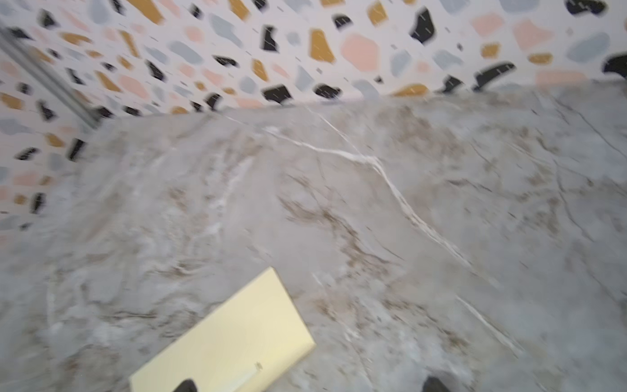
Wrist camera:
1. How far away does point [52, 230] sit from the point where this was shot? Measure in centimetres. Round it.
59 cm, roughly.
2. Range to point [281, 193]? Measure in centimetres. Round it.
The camera is 45 cm from point [281, 193].
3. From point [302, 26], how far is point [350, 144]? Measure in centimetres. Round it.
I'd say 18 cm.
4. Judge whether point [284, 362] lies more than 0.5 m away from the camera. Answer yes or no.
No.
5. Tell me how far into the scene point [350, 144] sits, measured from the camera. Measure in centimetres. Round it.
Close to 46 cm.
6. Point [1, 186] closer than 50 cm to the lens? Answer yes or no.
No.
